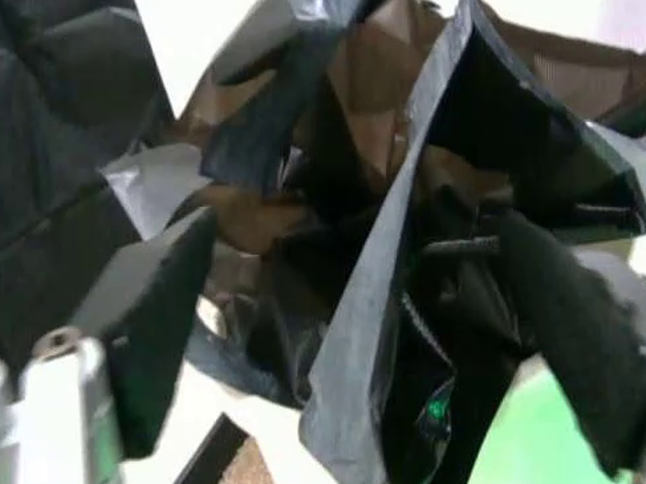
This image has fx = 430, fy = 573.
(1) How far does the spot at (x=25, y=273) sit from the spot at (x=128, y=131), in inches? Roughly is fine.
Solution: 5 inches
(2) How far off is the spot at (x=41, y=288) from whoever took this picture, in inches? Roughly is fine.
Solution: 15 inches
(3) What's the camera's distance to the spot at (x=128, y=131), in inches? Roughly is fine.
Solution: 17 inches
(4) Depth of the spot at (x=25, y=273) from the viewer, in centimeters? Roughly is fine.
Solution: 38 centimeters
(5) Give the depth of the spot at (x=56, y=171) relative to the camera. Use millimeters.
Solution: 400 millimeters
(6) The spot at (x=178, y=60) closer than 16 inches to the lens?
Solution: no
